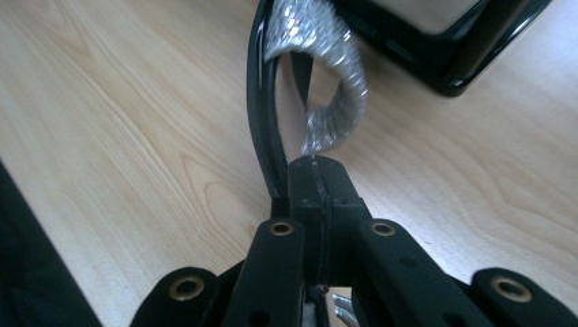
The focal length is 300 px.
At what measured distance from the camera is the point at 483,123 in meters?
0.204

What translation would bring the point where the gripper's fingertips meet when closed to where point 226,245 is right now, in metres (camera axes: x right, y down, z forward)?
(-0.048, 0.046, 0.074)

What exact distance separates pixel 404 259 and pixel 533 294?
0.073ft

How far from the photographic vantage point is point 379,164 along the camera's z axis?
19.9 centimetres

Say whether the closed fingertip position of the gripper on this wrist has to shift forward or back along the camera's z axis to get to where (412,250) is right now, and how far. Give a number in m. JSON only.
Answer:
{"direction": "back", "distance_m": 0.049}

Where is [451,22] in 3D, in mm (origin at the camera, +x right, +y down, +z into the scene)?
(113, -98, 204)

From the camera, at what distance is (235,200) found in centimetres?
19.6

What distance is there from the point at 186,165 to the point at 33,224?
0.113 metres

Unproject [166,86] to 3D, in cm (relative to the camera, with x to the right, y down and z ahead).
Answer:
(-9.6, -6.1, 23.3)

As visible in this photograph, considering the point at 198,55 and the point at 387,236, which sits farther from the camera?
the point at 198,55

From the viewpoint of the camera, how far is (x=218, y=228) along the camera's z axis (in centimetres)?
19.1

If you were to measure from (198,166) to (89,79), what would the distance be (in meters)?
0.128

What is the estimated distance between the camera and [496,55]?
0.218m

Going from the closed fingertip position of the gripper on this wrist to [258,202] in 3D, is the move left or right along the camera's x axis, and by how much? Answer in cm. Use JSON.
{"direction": "left", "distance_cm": 2.9}

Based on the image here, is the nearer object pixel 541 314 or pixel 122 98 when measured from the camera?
pixel 541 314

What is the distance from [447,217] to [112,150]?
0.235m

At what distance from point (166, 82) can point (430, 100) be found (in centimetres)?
20.1

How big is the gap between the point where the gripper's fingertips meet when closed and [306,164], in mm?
7

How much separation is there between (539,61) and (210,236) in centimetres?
26.6

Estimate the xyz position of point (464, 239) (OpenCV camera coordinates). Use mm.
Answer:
(107, 46, 179)

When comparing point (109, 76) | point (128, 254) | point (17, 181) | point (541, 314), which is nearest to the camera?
point (541, 314)

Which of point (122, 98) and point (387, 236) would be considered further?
point (122, 98)

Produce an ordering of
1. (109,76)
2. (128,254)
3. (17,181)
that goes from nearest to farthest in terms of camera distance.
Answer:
(128,254) → (17,181) → (109,76)

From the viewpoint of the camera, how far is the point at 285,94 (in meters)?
0.130

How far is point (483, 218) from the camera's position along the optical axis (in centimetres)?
18.2

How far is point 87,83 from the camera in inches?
9.45

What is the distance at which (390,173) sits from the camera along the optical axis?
0.643 feet
